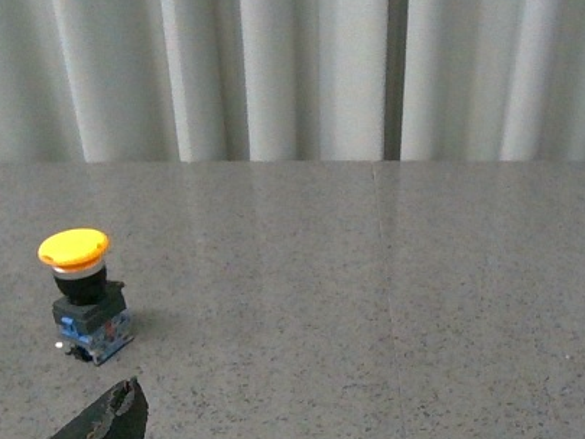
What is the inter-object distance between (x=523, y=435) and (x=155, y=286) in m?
0.274

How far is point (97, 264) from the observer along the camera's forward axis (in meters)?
0.329

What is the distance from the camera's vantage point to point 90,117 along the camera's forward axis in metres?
0.670

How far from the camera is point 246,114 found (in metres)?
0.691

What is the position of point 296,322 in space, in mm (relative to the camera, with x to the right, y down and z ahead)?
(3, 70, 386)

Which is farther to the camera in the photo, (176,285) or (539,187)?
(539,187)

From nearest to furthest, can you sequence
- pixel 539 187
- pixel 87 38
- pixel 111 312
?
pixel 111 312, pixel 539 187, pixel 87 38

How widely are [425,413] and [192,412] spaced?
5.05 inches

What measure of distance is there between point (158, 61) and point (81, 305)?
1.366 feet

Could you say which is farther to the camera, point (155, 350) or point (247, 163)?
point (247, 163)

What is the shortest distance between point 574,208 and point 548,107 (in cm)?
16.3

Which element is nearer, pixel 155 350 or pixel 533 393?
pixel 533 393

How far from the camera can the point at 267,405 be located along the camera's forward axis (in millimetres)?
317

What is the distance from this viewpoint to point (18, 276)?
45.3 centimetres

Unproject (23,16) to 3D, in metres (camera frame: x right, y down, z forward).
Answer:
(-0.296, -0.223, 0.660)

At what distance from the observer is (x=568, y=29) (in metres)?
0.616

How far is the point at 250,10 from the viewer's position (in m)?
0.625

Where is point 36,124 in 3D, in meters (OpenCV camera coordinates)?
(-0.307, -0.113, 0.710)

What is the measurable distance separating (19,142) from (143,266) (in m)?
0.348

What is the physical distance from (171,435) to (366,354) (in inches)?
5.01

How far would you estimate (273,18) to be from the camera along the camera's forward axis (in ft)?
2.065

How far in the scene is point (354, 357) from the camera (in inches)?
13.83

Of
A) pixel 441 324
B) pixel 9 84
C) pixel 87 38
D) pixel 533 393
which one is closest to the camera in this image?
pixel 533 393
